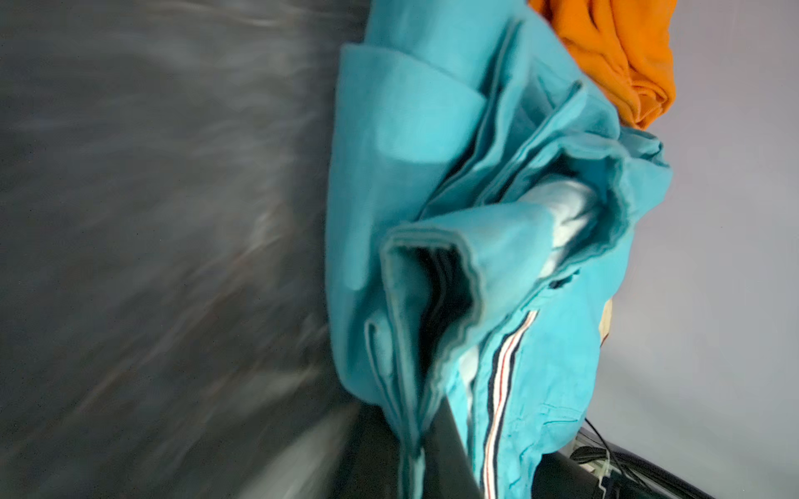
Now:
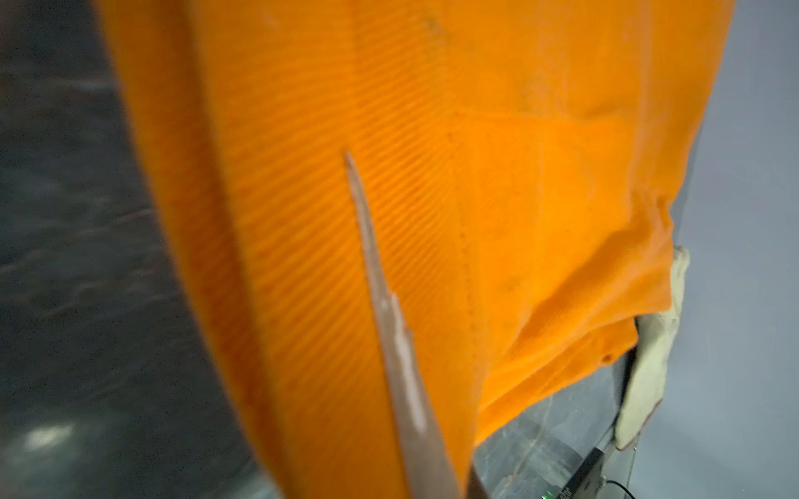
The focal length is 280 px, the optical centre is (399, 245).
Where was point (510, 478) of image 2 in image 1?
hidden
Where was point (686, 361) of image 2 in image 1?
[628, 293]
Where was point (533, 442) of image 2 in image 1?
hidden
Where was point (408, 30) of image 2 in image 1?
out of view
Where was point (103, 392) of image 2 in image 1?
out of view
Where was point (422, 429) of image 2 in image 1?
moved
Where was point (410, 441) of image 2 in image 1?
moved
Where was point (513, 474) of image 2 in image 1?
hidden
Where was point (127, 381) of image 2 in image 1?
out of view
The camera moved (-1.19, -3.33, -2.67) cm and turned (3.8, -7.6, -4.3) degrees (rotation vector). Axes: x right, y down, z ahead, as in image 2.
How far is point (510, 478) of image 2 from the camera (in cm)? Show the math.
Same point in image 1: hidden, so can't triangulate
Depth by eye ≈ 19.7 cm
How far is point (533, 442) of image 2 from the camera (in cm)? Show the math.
Same point in image 1: hidden, so can't triangulate
Depth by eye ≈ 20.9 cm
